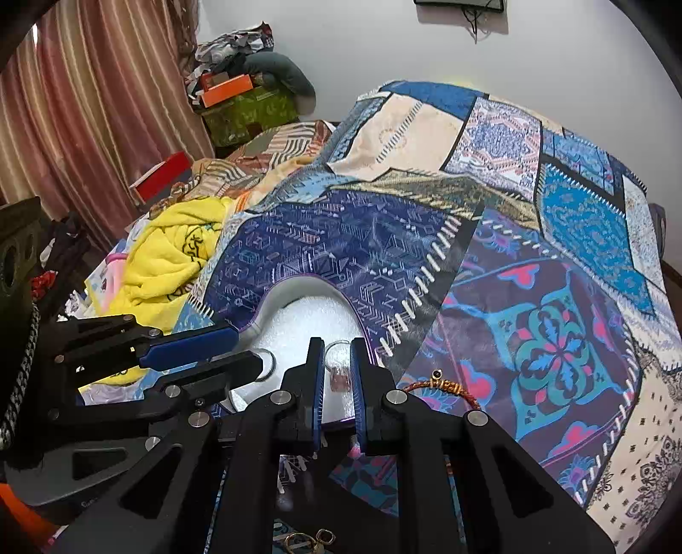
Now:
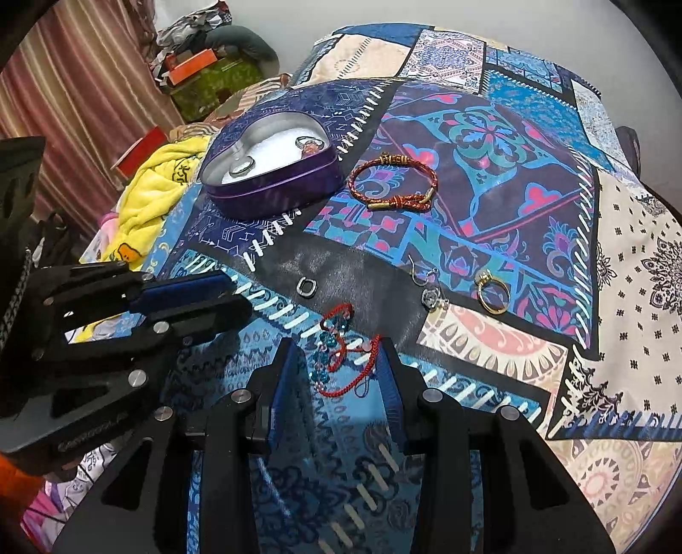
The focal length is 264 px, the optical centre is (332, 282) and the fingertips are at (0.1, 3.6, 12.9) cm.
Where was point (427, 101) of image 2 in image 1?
[501, 281]
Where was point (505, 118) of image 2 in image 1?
[578, 306]
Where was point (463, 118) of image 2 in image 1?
[537, 323]
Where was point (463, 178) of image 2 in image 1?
[512, 419]
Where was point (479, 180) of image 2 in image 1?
[526, 419]
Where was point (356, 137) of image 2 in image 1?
[406, 328]
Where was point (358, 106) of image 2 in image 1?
[415, 266]
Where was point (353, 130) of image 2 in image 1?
[403, 312]
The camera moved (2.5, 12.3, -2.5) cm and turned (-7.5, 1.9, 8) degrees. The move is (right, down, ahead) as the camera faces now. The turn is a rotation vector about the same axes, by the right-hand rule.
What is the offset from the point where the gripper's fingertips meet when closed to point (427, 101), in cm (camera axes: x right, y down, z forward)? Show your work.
Same point in image 1: (501, 281)
Lens distortion: too large to triangulate
Depth by eye ≈ 18.3 cm
Right of the camera ≈ 8.5 cm
Down from the camera ≈ -16.1 cm
From the fingertips = (right, down, depth) − fingertips = (8.5, -16.1, 18.3) − (0.1, 3.6, 12.9) = (8.4, -19.7, 5.4) cm
If I closed now, would that point be between the fingertips? no
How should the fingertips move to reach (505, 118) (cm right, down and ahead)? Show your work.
Same point in image 1: (578, 306)
Lens distortion: too large to triangulate
Depth by eye ≈ 16.3 cm
Right of the camera ≈ 15.5 cm
Down from the camera ≈ -14.7 cm
From the fingertips = (right, down, depth) − fingertips = (15.5, -14.7, 16.3) − (0.1, 3.6, 12.9) = (15.4, -18.3, 3.4) cm
If I closed now, would that point be between the fingertips? no
